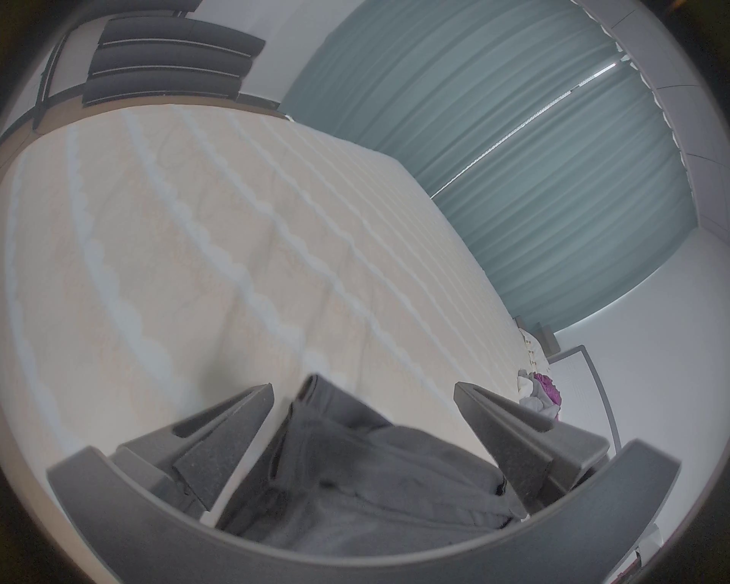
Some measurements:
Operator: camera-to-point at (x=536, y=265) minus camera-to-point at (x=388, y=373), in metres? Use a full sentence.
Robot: The difference in camera distance, the point at (x=536, y=265) minus the point at (x=388, y=373), is 1.048 meters.
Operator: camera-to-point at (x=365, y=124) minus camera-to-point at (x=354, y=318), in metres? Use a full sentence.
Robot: The difference in camera distance, the point at (x=365, y=124) minus the point at (x=354, y=318), is 1.000 meters.
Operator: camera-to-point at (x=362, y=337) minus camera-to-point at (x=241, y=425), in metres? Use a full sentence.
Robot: The difference in camera distance, the point at (x=362, y=337) minus the point at (x=241, y=425), is 0.127 meters.
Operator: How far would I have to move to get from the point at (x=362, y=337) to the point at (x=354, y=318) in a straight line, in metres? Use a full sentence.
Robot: The distance from the point at (x=362, y=337) to the point at (x=354, y=318) is 0.020 meters.
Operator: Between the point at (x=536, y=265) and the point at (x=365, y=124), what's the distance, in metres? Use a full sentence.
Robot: In the real scene, the point at (x=536, y=265) and the point at (x=365, y=124) are separated by 1.689 meters, point to point.
